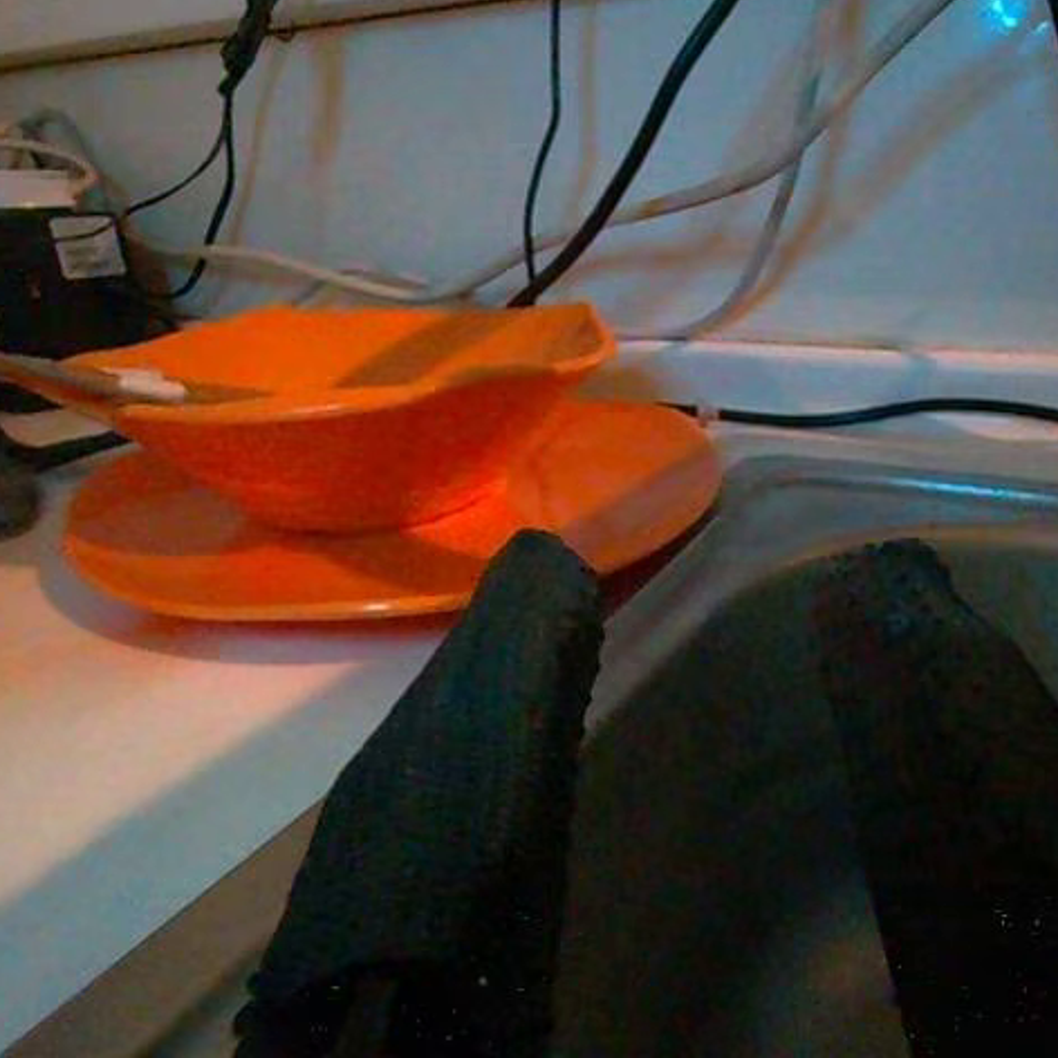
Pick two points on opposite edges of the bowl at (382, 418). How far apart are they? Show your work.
Real span: about 13.1 cm
Edges: (111, 420), (548, 417)
Apparent span = sqrt((548 - 111)^2 + (420 - 417)^2) = 437 px
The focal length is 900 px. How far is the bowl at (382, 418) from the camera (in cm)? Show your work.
Distance from the camera = focal length * real span / apparent span = 900 * 13.1 / 437 = 27.0 cm
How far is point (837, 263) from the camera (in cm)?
40.6
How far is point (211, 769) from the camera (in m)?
0.198
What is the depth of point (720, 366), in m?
0.434
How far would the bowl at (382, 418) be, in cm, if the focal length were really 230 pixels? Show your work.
Distance from the camera = focal length * real span / apparent span = 230 * 13.1 / 437 = 6.9 cm
